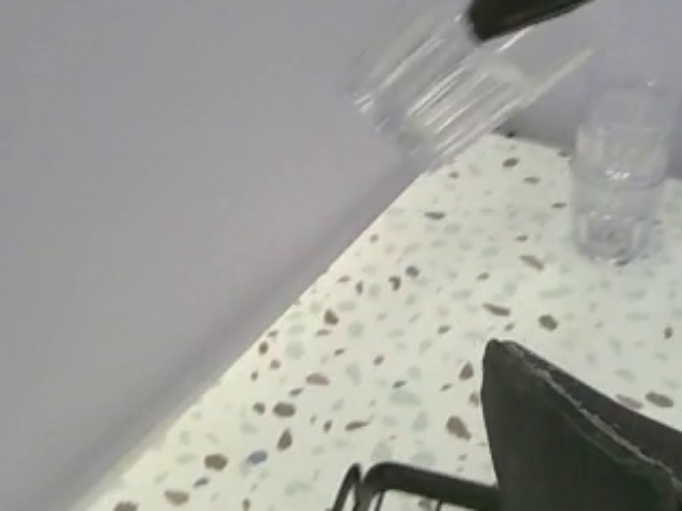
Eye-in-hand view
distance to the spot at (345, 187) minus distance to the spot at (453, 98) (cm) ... 49.7
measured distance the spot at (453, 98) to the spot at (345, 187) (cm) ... 49.9
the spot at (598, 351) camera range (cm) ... 71.5
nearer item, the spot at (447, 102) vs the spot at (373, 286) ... spot at (447, 102)
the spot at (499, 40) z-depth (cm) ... 34.6
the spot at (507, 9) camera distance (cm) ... 32.7
